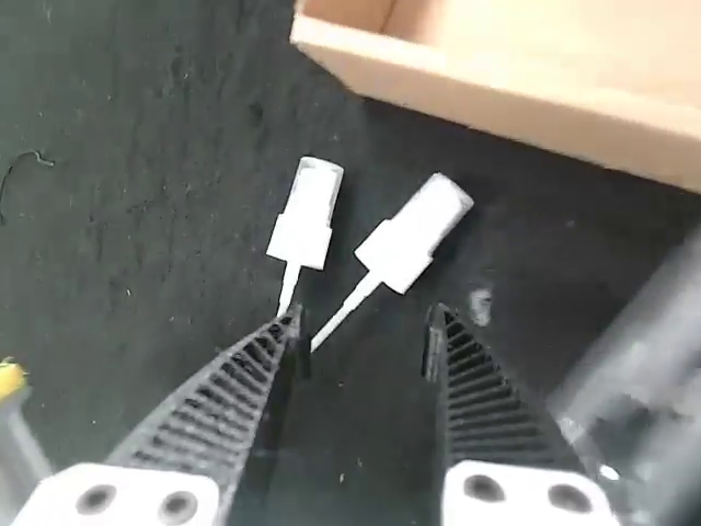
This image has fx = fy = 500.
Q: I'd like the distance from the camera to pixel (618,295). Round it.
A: 16 centimeters
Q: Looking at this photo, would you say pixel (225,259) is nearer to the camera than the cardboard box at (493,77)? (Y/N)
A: N
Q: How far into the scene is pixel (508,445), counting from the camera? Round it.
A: 9 centimeters
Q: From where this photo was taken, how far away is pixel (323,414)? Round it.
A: 20 centimeters
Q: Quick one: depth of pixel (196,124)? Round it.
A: 24 centimeters
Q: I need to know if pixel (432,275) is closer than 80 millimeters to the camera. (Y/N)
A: N
